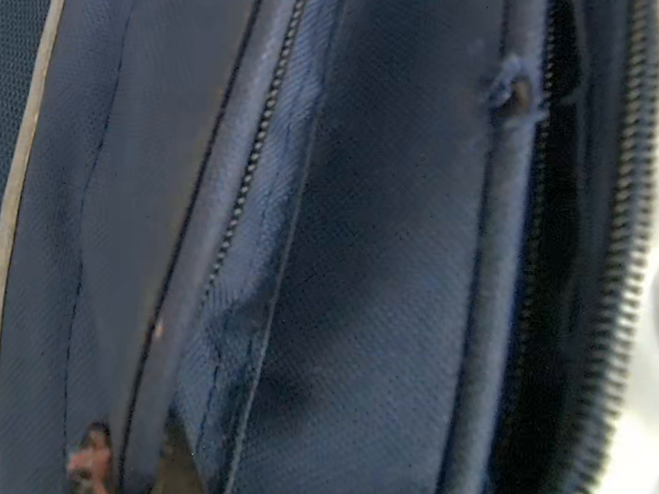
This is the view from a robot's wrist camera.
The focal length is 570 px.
**Question:** Pixel <72, 26> is how far from the camera?
[A] 0.127 m
[B] 0.191 m
**Answer:** A

**Question:** Pixel <14, 271> is how far from the camera?
[A] 0.242 m
[B] 0.065 m
[C] 0.125 m
**Answer:** C

**Question:** Pixel <632, 118> is how far from the camera?
[A] 0.097 m
[B] 0.158 m
[C] 0.257 m
**Answer:** A

**Question:** Pixel <525, 90> is how far from the camera?
[A] 0.420 m
[B] 0.100 m
[C] 0.205 m
[D] 0.863 m
**Answer:** B

**Question:** Pixel <341, 28> is how far from the camera?
[A] 0.173 m
[B] 0.112 m
**Answer:** B

**Question:** Pixel <623, 48> is how far from the camera?
[A] 0.184 m
[B] 0.099 m
**Answer:** B

**Question:** How far does pixel <632, 118> sit from pixel <14, 271>?
[A] 0.206 m
[B] 0.120 m
**Answer:** B

**Question:** Pixel <197, 278> — depth?
[A] 0.144 m
[B] 0.233 m
[C] 0.089 m
**Answer:** C

